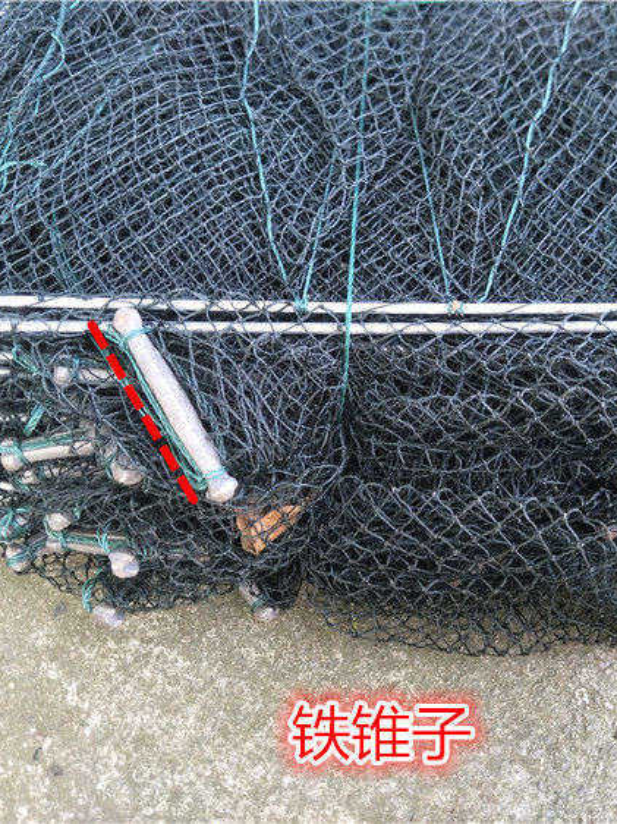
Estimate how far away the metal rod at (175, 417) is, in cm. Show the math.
Endpoints: (117, 309), (228, 502)
Real span ≈ 8.9 cm
Apparent span = sqrt((228 - 117)^2 + (502 - 309)^2) = 223 px
Focal length ≈ 760 px
Distance = focal length * real span / apparent span = 760 * 8.9 / 223 = 30.3 cm
